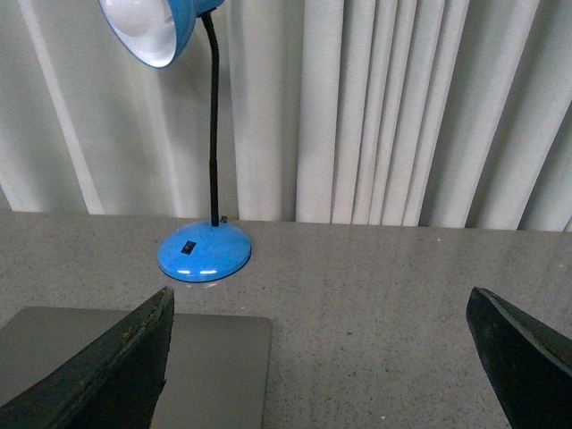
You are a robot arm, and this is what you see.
The range from the camera to point (x=301, y=25) is four hundred ninety millimetres.
Measured from the camera, point (x=179, y=336) is three hundred ninety-nine millimetres away.
In camera coordinates, point (x=303, y=79) has a depth of five hundred five millimetres.
Along the camera's viewing axis, point (x=96, y=113) is five hundred fifty-seven millimetres out.
